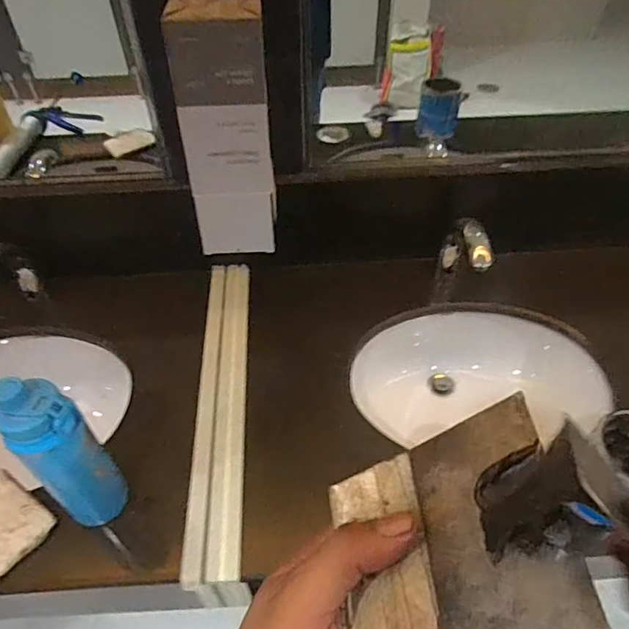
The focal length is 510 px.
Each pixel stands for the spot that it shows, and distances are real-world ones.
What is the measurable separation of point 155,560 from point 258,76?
792 mm

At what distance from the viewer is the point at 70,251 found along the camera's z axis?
3.280ft

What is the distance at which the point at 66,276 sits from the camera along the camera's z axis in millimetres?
1017

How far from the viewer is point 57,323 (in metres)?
1.02

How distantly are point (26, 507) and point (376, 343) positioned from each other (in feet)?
2.00

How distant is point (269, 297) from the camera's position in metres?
1.00

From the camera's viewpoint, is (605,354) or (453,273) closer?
(453,273)

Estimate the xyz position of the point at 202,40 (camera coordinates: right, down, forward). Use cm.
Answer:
(-13.8, -33.7, 63.3)

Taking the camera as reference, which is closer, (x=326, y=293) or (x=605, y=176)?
(x=326, y=293)

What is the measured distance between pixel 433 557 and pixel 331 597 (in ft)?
0.14

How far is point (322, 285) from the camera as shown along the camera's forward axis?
1043 mm

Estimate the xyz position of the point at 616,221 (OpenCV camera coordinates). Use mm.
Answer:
(799, -244, 1362)

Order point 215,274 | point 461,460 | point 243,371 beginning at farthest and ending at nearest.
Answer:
point 215,274 → point 243,371 → point 461,460

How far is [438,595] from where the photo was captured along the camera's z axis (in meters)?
0.19

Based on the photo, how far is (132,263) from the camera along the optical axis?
108.2 centimetres

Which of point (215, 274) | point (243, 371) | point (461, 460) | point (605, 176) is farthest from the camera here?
point (605, 176)

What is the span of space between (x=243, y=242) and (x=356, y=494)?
64.6 cm

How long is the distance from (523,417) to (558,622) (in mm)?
75

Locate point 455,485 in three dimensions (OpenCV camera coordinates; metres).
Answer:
(0.059, 0.073, 0.213)

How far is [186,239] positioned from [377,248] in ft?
1.38

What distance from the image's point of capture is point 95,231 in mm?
1013

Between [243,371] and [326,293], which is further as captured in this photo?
[326,293]

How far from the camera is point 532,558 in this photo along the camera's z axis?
18.3 centimetres
